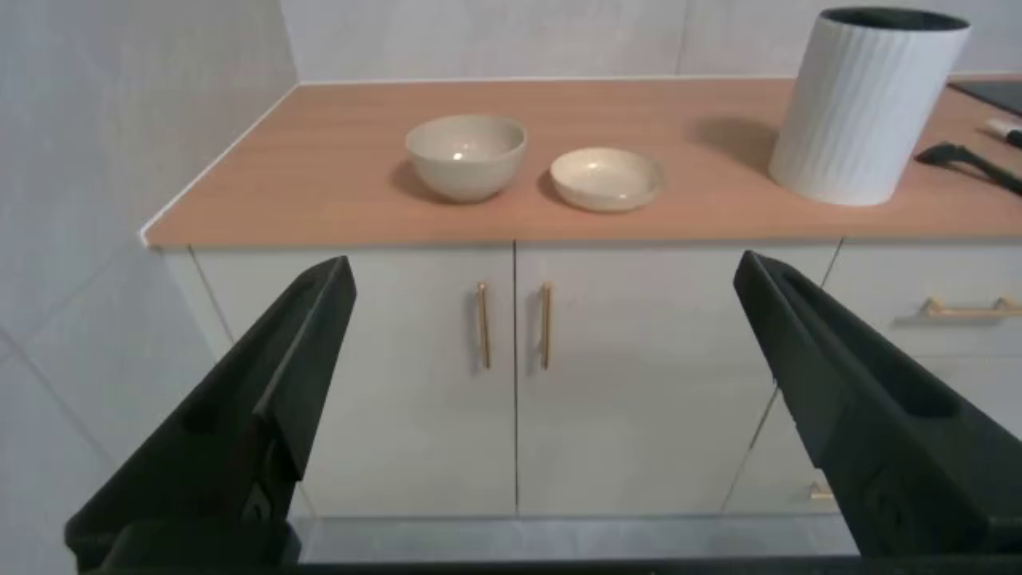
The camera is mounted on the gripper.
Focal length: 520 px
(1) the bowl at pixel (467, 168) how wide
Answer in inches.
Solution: Approx. 4.7in.
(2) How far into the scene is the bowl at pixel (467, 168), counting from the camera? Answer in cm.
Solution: Approx. 56.1cm.
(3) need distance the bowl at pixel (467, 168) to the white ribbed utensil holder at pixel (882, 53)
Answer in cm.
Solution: Approx. 43.7cm.
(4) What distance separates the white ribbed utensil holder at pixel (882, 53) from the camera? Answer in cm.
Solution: Approx. 51.9cm.
